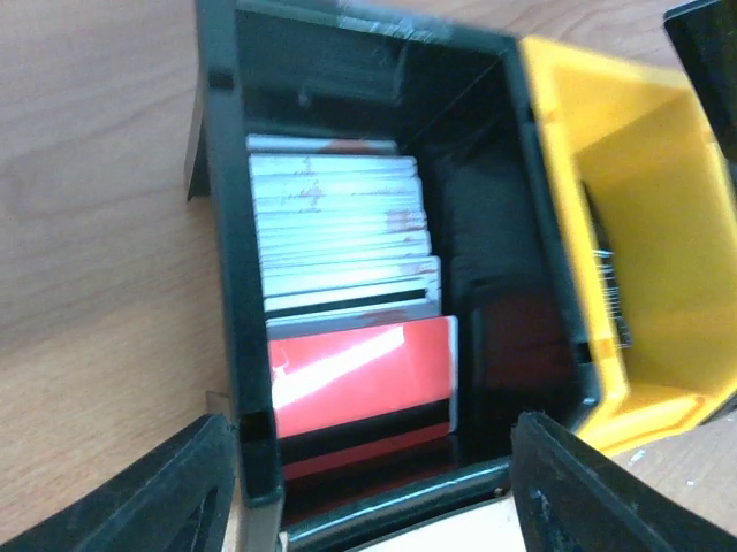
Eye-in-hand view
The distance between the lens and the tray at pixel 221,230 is 110 mm.
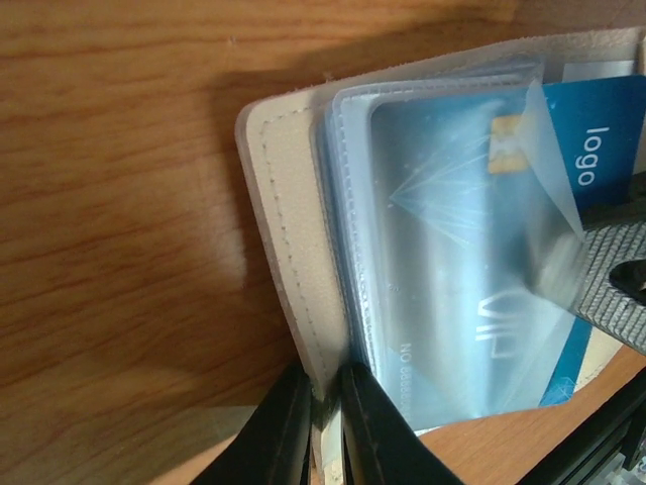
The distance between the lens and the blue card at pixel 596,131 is 77 mm.
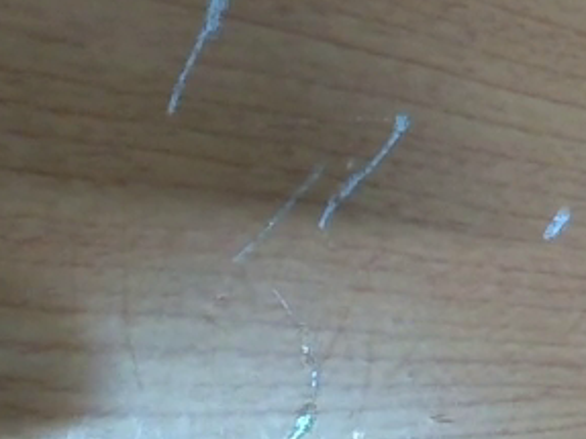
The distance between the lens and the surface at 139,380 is 114 mm.
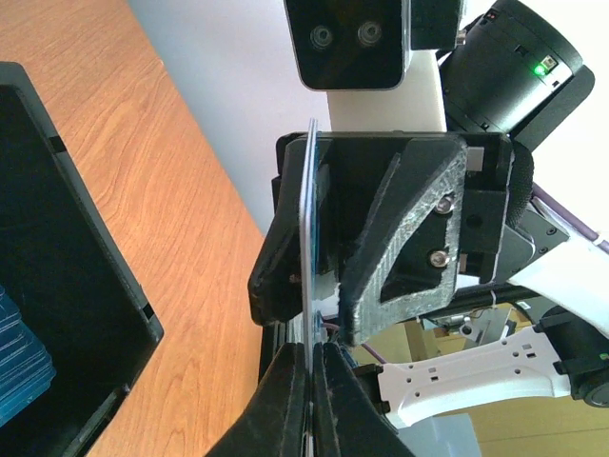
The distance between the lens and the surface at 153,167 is 368 mm.
